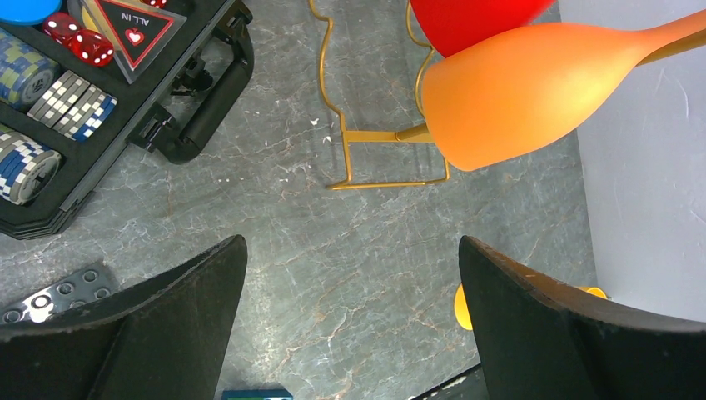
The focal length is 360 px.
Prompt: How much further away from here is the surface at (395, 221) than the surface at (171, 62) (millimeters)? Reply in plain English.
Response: The extra depth of the surface at (395, 221) over the surface at (171, 62) is 182 millimetres.

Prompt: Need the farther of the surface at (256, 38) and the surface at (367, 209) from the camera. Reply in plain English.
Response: Of the surface at (256, 38) and the surface at (367, 209), the one with the larger depth is the surface at (367, 209).

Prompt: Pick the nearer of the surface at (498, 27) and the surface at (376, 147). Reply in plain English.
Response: Of the surface at (498, 27) and the surface at (376, 147), the shallower in depth is the surface at (498, 27).

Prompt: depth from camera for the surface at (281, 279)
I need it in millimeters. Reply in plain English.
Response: As far as I can tell, the surface at (281, 279) is 372 millimetres from the camera.

